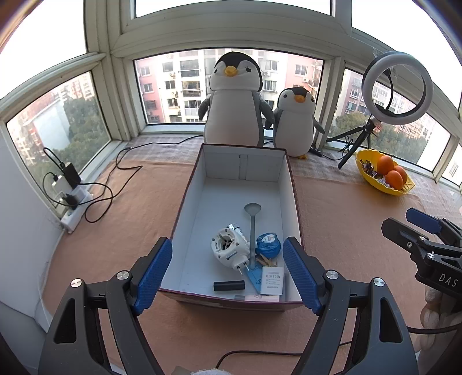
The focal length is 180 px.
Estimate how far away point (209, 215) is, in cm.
37.5
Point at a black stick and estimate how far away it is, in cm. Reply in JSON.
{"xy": [229, 286], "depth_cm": 26.2}
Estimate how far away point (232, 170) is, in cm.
42.7
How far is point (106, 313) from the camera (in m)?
0.21
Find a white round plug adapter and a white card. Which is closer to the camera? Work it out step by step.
White round plug adapter: at (229, 248), depth ≈ 26.8 cm
White card: at (271, 284), depth ≈ 24.3 cm
Depths: 24.3 < 26.8
Closer: white card
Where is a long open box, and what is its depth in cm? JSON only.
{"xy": [191, 185], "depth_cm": 31.1}
